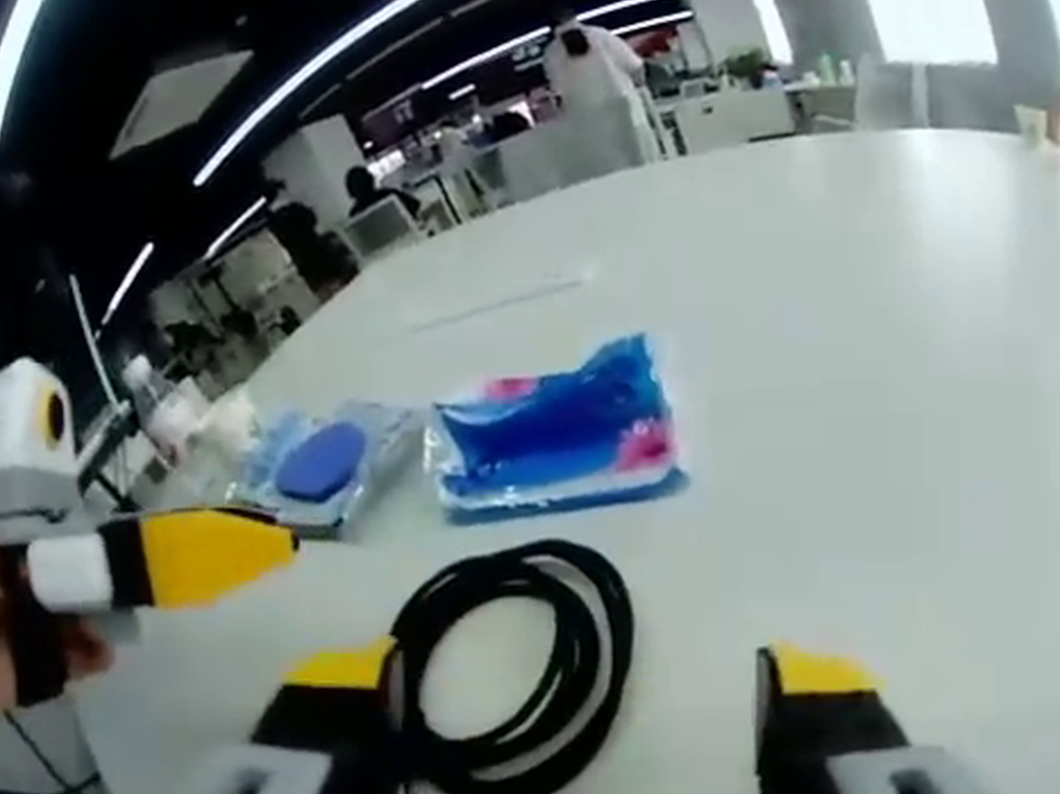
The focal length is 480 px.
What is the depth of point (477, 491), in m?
0.25
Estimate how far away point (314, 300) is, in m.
3.78
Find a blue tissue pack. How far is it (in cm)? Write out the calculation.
Location: (566, 441)
Opposite edges: (436, 478), (669, 408)
Size in the image = sqrt((669 - 436)^2 + (478 - 408)^2) = 243 px
True size ≈ 12.9 cm
Depth = focal length * true size / size in the image = 480 * 12.9 / 243 = 25.5 cm
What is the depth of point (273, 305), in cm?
398.3
